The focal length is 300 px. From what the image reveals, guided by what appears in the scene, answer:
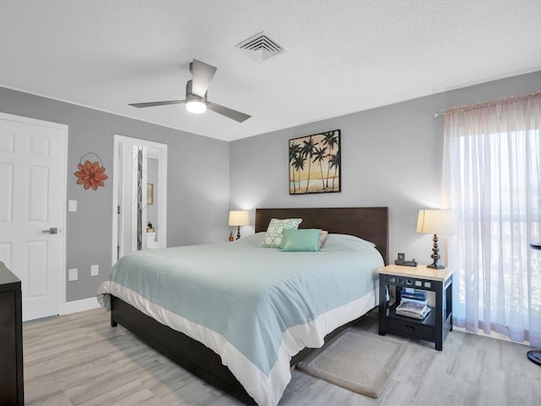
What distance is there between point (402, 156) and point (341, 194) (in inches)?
34.4

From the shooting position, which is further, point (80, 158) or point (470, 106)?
point (80, 158)

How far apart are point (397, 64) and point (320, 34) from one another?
863mm

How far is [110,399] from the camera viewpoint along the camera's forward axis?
188 cm

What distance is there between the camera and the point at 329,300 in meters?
2.28

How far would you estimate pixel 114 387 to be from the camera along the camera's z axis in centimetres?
202

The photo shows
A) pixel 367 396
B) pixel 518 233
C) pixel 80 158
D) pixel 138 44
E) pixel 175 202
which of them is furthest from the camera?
pixel 175 202

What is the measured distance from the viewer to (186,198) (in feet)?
15.6

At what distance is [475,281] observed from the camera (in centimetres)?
290

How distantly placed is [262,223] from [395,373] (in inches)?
114

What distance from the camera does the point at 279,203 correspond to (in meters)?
4.68

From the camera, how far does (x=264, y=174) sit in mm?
4882

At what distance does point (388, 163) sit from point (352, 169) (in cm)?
45

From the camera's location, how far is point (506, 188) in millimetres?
2767

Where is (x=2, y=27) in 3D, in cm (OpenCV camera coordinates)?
(-186, -122, 207)

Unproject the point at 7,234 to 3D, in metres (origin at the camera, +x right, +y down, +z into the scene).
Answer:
(-2.75, 0.33, 3.12)

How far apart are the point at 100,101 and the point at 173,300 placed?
8.68ft

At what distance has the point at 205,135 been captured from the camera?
5044 millimetres

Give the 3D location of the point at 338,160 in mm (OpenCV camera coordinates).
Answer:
(891, -557, 3975)

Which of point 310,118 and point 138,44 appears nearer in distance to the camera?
point 138,44

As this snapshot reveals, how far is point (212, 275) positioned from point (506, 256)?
2618 millimetres

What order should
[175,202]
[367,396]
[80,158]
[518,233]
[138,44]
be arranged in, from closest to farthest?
[367,396]
[138,44]
[518,233]
[80,158]
[175,202]
